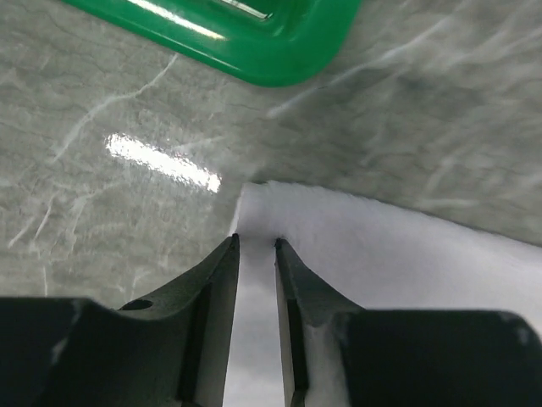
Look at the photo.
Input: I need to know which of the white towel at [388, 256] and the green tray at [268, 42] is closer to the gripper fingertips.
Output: the white towel
